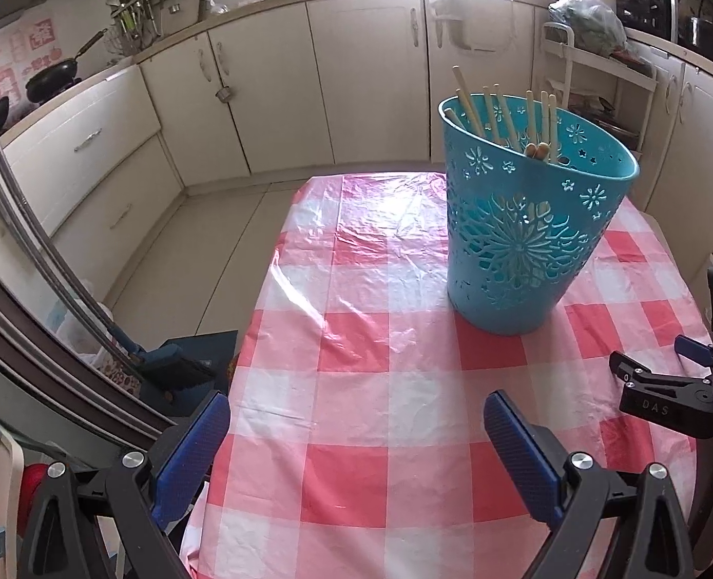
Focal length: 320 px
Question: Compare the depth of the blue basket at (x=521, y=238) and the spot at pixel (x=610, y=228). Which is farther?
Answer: The spot at pixel (x=610, y=228).

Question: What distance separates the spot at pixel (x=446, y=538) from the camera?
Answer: 14.4 cm.

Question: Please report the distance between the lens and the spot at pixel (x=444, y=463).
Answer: 17.9 cm.

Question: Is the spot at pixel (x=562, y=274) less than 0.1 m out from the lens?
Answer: No.

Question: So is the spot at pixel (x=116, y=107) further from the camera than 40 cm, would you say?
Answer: Yes.

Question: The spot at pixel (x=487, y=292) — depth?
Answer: 21.0 cm.

